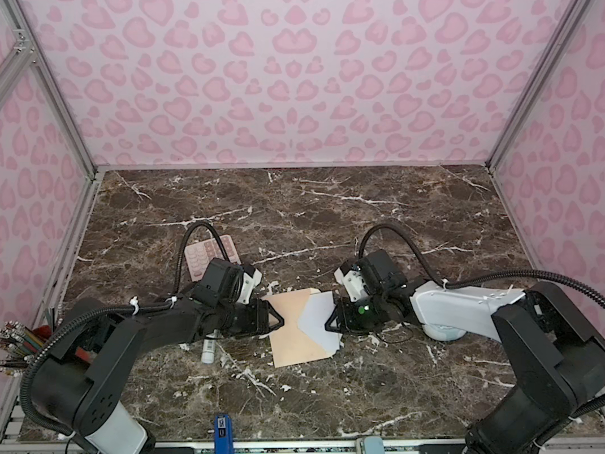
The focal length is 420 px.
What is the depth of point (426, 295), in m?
0.65
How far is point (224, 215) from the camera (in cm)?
112.1
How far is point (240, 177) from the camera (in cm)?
121.2
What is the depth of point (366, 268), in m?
0.78
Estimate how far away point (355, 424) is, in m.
0.80
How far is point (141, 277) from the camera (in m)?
1.01
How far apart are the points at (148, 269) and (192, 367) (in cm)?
27.0
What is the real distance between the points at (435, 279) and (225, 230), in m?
0.56
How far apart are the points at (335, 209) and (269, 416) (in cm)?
53.6
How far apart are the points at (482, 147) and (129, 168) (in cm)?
103.5
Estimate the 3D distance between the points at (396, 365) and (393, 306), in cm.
23.9
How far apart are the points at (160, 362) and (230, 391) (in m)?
0.16
